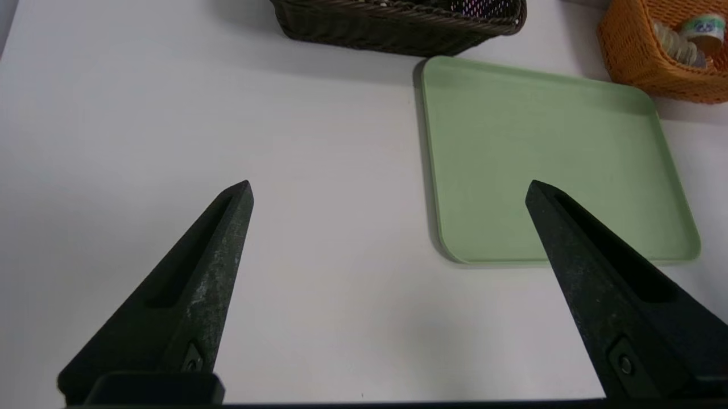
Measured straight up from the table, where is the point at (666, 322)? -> Approx. 30.0 centimeters.
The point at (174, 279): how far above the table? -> Approx. 26.7 centimeters.
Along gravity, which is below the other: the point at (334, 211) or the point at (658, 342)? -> The point at (334, 211).
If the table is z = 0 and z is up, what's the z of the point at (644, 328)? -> Approx. 29.7 centimeters.
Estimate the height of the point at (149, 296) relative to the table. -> Approx. 27.1 centimeters.
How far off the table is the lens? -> Approx. 36.0 centimeters.
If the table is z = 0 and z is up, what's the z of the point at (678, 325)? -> Approx. 30.1 centimeters.
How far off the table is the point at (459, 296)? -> Approx. 0.0 centimeters.
